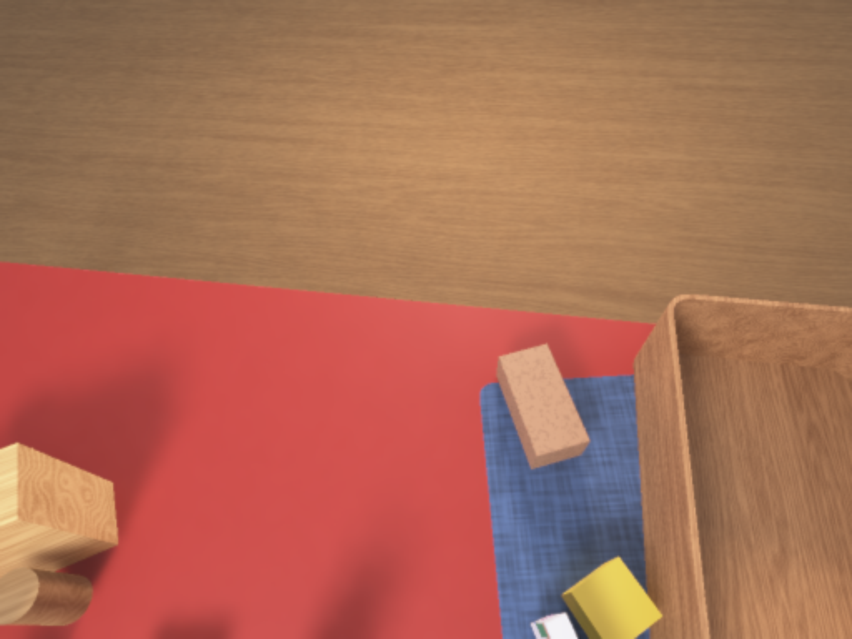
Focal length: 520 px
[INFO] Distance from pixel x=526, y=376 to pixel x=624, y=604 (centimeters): 19.7
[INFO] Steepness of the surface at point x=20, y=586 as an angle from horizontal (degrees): 0
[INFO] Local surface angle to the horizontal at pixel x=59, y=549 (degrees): 90
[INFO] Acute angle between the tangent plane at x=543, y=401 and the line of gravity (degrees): 90
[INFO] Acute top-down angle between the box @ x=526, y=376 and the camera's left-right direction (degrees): 75
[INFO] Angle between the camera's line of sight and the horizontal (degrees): 59
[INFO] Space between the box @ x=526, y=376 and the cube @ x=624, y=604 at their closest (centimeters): 9.2
